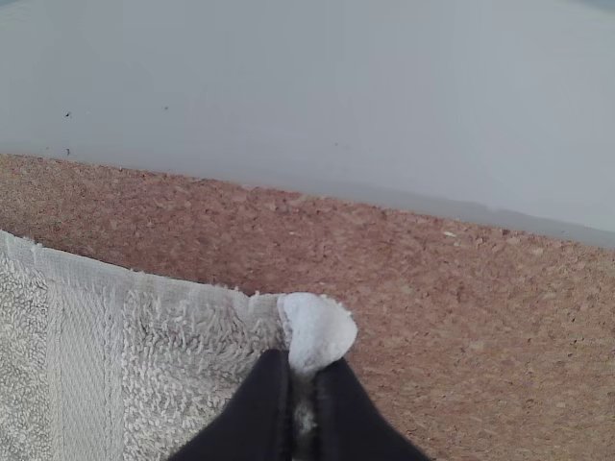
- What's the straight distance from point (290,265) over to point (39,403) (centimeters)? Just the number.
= 8.4
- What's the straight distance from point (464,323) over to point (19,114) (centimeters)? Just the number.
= 13.7
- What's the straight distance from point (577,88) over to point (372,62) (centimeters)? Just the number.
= 4.7
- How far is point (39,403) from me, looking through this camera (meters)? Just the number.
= 0.122
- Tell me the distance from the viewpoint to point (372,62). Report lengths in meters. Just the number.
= 0.110
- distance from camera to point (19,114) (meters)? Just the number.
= 0.134
